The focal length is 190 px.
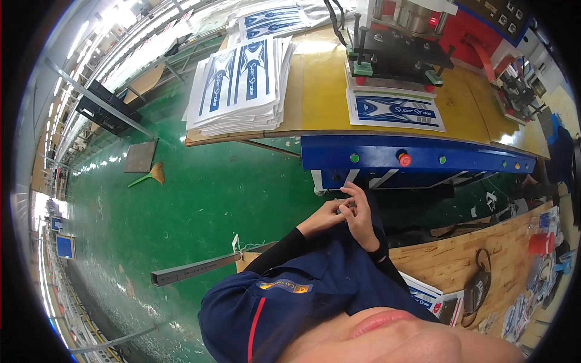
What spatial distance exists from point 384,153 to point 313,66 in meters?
0.38

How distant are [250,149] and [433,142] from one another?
1.48m

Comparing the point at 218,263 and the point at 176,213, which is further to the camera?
the point at 176,213

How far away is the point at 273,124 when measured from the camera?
1.585ft

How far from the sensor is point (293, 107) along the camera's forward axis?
0.52m

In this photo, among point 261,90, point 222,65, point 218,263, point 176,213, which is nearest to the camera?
point 261,90

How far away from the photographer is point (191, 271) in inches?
15.09

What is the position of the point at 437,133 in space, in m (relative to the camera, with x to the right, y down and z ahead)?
(0.417, -0.158, 0.448)

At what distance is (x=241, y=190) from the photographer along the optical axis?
1.55 meters

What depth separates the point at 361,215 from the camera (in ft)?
1.31

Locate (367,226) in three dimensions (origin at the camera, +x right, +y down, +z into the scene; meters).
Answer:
(0.150, 0.097, 0.399)

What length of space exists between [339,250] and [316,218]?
9.8 centimetres

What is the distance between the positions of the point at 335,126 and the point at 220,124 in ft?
1.01

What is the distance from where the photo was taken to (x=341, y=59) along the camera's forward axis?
21.50 inches

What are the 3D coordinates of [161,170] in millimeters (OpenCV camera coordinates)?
(-1645, -160, 1711)

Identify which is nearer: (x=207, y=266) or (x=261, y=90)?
(x=261, y=90)

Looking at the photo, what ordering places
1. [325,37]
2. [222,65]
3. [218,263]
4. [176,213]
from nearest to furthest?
[222,65] → [218,263] → [325,37] → [176,213]

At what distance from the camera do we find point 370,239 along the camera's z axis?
39.6 cm

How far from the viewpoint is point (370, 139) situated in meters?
0.49

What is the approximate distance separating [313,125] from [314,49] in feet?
2.02

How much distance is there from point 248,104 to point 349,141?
289 mm

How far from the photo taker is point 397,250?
0.63 m
